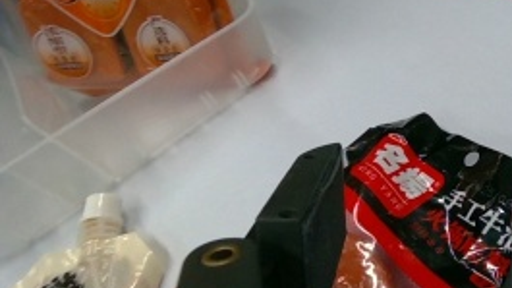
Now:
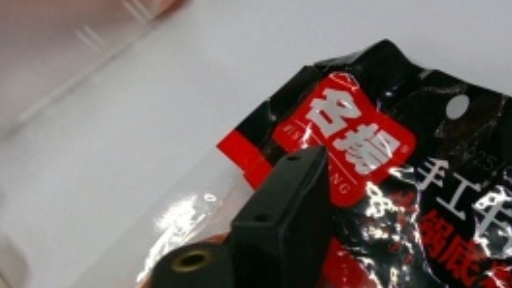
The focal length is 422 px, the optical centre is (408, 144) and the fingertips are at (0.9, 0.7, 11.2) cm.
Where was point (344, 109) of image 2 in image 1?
[398, 157]
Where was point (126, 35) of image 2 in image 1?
[229, 97]
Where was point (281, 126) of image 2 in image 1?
[356, 166]
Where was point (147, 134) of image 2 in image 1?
[249, 168]
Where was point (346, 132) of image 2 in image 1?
[400, 172]
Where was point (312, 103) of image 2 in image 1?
[376, 152]
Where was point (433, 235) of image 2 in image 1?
[455, 236]
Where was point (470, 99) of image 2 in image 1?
[480, 154]
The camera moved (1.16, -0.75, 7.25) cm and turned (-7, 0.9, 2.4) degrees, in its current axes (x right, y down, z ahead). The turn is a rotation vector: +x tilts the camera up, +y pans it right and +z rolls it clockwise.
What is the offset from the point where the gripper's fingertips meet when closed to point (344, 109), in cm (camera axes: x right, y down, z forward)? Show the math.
Match in image 1: (398, 157)
Lens distortion: small
With the camera's turn undone = (398, 157) rotated by (7, -0.9, -2.4) degrees = (391, 106)
Disparity in x = 391 − 344 = 47 px
Pixels from centre = 391 − 408 = -17 px
Depth = (focal length × move right − pixels from centre × move ahead) / disparity = (422 × 1.16 − (-17) × 7.25) / 47 = (489.52 − (-123.25)) / 47 = 612.77 / 47 = 13.0 cm
Right of the camera = (x − centre x) × depth / focal length = (344 − 408) × 13.0 / 422 = -2.0 cm
Down from the camera = (y − centre y) × depth / focal length = (109 − 144) × 13.0 / 422 = -1.1 cm
Offset = (right, down, depth) − fingertips = (-2.0, -1.1, 13.0) − (0.9, 0.7, 11.2) = (-2.9, -1.8, 1.8) cm
If I closed now, would that point be between the fingertips? no
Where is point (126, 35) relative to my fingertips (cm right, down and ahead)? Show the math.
Match in image 1: (229, 97)
Lens distortion: small
With the camera's turn undone = (229, 97) rotated by (7, -0.9, -2.4) degrees = (214, 51)
Disparity in x = 214 − 126 = 88 px
Pixels from centre = 214 − 408 = -194 px
Depth = (focal length × move right − pixels from centre × move ahead) / disparity = (422 × 1.16 − (-194) × 7.25) / 88 = (489.52 − (-1406.5)) / 88 = 1896.02 / 88 = 21.5 cm
Right of the camera ≈ -14.5 cm
Down from the camera ≈ -5.7 cm
Offset = (right, down, depth) − fingertips = (-14.5, -5.7, 21.5) − (0.9, 0.7, 11.2) = (-15.4, -6.4, 10.3) cm
If I closed now, would that point be between the fingertips? no
